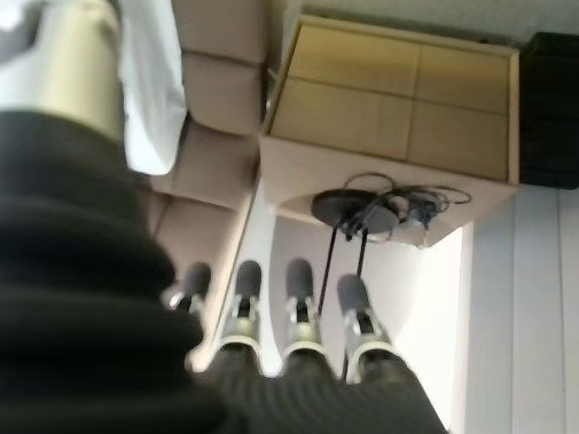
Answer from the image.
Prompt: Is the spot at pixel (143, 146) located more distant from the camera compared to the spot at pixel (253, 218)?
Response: no

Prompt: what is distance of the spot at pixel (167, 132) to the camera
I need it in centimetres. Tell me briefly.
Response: Roughly 74.6 cm from the viewpoint.

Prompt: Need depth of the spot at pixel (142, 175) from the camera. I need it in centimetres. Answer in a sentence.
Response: The spot at pixel (142, 175) sits about 80.0 cm away.

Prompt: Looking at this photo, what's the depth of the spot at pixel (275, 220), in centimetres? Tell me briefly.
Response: Close to 93.0 cm.

